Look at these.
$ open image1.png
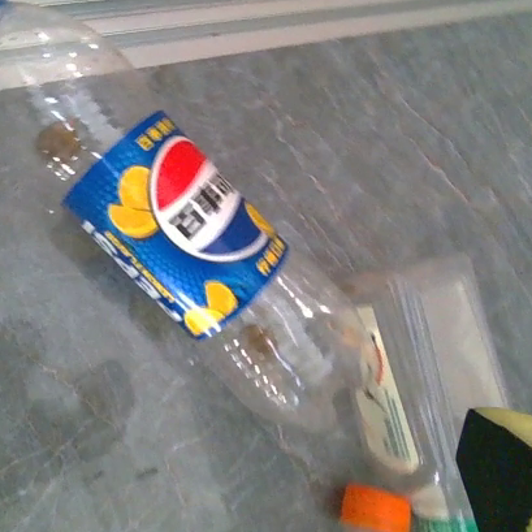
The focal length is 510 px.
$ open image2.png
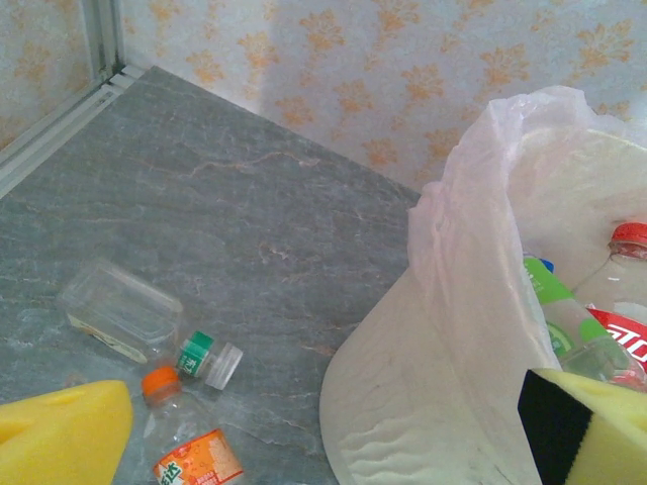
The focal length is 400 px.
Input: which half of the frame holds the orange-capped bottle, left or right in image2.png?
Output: left
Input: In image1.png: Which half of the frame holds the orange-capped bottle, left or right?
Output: right
